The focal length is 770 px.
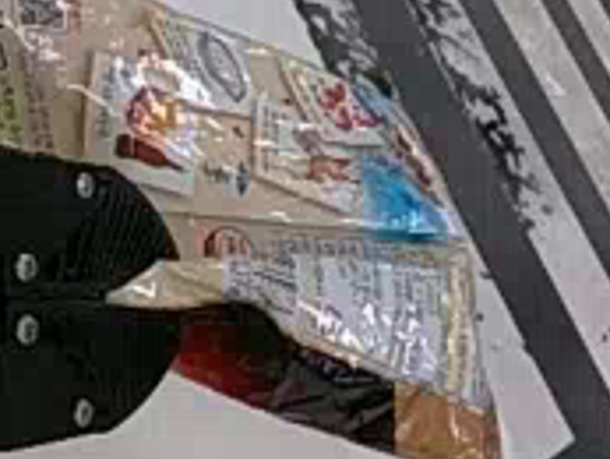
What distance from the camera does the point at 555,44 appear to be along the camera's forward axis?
343.2 centimetres

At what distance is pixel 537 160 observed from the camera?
2690mm

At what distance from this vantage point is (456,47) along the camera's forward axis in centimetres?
270.7

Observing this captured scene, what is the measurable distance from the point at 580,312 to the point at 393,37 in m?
1.047

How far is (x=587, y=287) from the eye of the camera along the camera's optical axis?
2.455m

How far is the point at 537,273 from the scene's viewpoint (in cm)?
228.3

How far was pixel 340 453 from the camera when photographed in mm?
418

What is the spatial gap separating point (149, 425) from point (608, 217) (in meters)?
2.786

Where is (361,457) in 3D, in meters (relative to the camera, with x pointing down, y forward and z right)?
(0.129, 0.426, 0.032)

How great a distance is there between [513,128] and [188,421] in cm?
249.2

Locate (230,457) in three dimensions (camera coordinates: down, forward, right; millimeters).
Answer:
(111, 374, -35)

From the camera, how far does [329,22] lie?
2.214 m

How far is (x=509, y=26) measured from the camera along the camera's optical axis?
3.154 meters

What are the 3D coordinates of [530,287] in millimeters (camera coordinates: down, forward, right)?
(172, 2209, 672)

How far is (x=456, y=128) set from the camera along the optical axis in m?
2.402
